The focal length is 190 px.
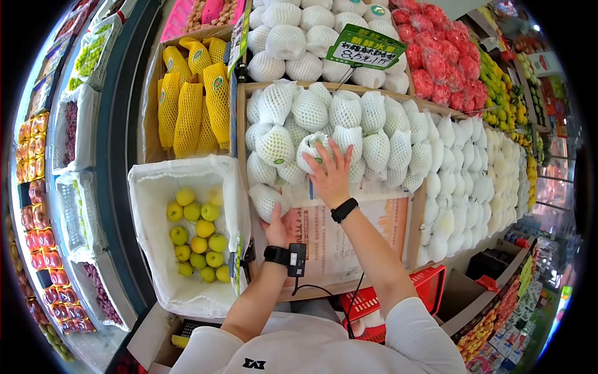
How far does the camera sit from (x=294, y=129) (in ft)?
1.44

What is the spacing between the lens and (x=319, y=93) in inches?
17.03

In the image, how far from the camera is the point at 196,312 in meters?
0.43

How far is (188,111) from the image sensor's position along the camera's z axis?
39.7 cm

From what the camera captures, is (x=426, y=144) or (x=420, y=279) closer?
(x=426, y=144)

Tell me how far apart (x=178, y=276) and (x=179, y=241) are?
130mm

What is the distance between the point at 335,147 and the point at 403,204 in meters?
0.38

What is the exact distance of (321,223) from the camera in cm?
55.4

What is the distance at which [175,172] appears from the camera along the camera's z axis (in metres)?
0.39

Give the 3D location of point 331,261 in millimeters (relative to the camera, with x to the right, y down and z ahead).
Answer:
(107, 219, 577)

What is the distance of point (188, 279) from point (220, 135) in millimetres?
507

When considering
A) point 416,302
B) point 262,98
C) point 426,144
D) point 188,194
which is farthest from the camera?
point 188,194

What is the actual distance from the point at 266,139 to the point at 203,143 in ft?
0.70

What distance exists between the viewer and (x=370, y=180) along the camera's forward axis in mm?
547

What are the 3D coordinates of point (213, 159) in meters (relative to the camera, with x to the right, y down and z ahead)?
(-0.184, -0.072, 0.387)

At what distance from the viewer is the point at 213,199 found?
1.733 feet

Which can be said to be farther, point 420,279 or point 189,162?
point 420,279

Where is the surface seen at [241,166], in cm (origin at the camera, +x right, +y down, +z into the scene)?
(-13.3, -6.2, 44.2)

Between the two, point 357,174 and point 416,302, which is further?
point 357,174

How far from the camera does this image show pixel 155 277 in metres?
0.40

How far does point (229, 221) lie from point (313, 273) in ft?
1.05

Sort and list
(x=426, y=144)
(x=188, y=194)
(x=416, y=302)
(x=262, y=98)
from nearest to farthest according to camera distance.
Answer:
(x=416, y=302) < (x=262, y=98) < (x=426, y=144) < (x=188, y=194)

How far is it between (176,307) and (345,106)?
707 mm
